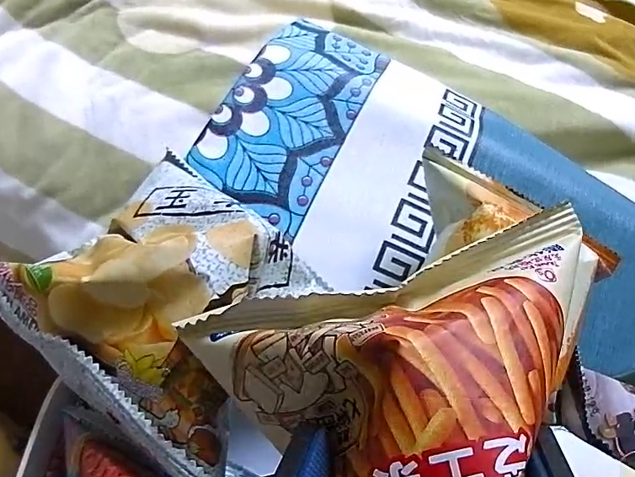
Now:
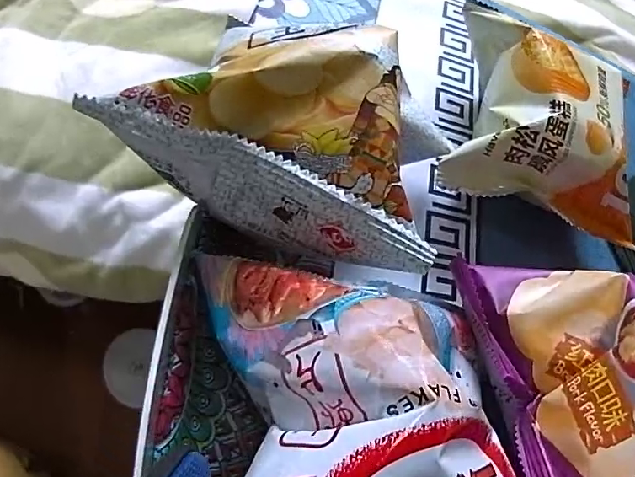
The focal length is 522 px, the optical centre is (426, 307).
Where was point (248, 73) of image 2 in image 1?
[78, 282]
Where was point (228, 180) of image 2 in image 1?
[70, 374]
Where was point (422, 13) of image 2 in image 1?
[400, 138]
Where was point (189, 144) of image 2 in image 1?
[33, 337]
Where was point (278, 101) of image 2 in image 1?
[108, 312]
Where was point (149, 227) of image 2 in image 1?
hidden
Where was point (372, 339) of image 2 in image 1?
out of view
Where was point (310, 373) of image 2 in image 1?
out of view
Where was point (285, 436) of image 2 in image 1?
out of view
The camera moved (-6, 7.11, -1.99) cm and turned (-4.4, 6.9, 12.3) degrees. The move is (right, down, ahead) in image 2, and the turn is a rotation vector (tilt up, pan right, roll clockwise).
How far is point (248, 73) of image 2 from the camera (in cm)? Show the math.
Match in image 1: (78, 282)
Lens distortion: too large to triangulate
Depth ≈ 13.0 cm
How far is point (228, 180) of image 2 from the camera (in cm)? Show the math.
Match in image 1: (70, 374)
Lens distortion: too large to triangulate
Depth ≈ 13.9 cm
